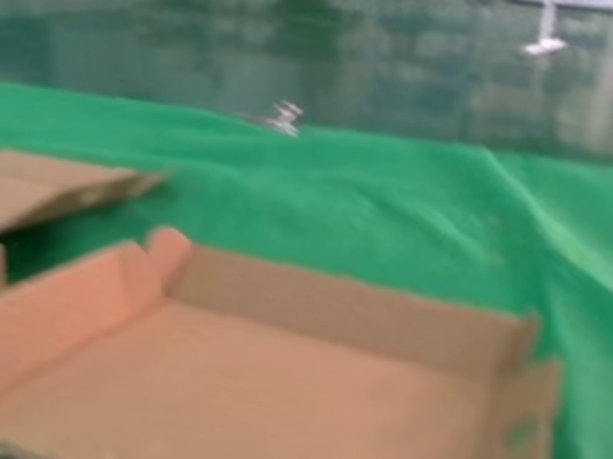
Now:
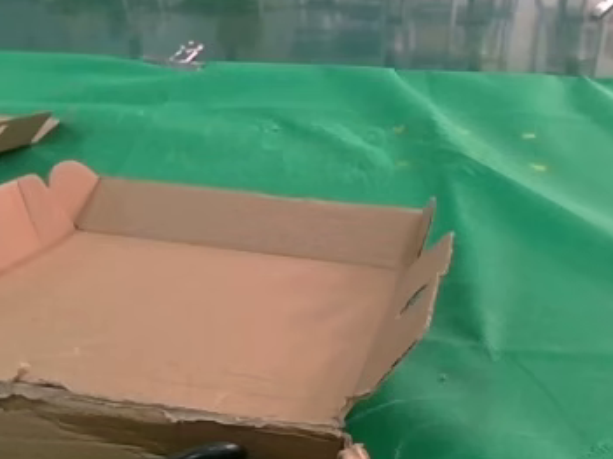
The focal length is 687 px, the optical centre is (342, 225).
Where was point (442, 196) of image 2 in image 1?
[542, 304]
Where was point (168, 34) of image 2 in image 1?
[252, 73]
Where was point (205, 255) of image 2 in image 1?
[293, 343]
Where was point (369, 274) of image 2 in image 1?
[462, 385]
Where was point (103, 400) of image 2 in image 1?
out of view
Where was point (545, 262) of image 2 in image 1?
out of view
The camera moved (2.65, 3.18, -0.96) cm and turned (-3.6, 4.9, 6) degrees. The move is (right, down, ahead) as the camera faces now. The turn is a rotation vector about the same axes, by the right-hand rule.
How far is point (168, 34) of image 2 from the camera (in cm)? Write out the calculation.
Match in image 1: (252, 73)
Lens distortion: small
With the camera's turn undone = (252, 73) rotated by (3.6, -4.9, -6) degrees = (171, 38)
Shift in y = 38 − 34 = 4 px, too small to triangulate
Estimated depth ≈ 289.5 cm
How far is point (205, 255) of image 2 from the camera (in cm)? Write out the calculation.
Match in image 1: (293, 343)
Lens distortion: small
With the camera's turn undone = (293, 343) rotated by (3.6, -4.9, -6) degrees = (245, 307)
Shift in y = 307 − 255 = 52 px
Pixels from centre = 307 − 225 = 82 px
Depth = (focal length × move down − pixels from centre × move ahead) ÷ shift = (687 × 3.18 − 82 × (-0.96)) ÷ 52 = (2184.66 − (-78.72)) ÷ 52 = 2263.38 ÷ 52 = 43.5 cm
